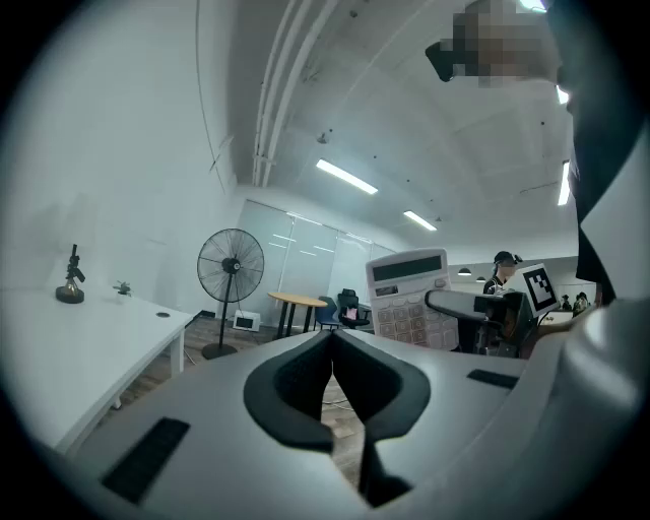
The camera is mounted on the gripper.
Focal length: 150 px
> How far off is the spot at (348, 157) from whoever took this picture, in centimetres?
270.4 cm from the camera.
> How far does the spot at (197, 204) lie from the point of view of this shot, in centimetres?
About 132.7 cm.
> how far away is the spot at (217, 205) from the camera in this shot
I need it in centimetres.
Somewhere near 193.5 cm.
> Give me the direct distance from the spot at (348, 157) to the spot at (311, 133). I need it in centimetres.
The distance is about 86.3 cm.
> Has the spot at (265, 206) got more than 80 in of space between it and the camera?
Yep
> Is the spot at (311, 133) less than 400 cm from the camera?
Yep
